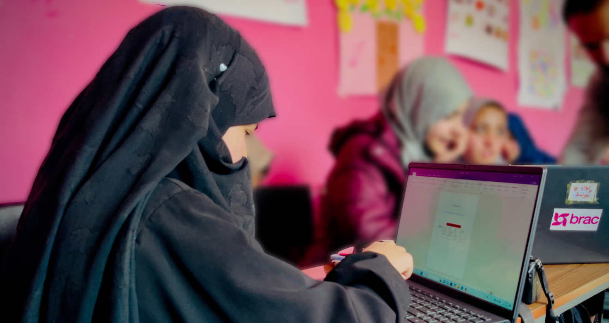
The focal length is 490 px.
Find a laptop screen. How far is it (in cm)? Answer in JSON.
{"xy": [469, 229], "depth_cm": 103.8}
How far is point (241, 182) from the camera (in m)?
1.03
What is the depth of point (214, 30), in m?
0.94
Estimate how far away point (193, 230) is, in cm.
82.7
